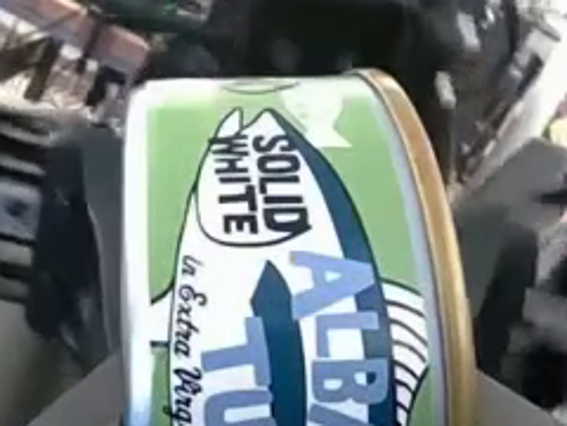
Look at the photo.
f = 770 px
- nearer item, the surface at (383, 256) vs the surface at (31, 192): surface at (383, 256)
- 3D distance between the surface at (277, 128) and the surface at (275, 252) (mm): 16
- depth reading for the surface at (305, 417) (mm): 77
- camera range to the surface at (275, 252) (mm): 82
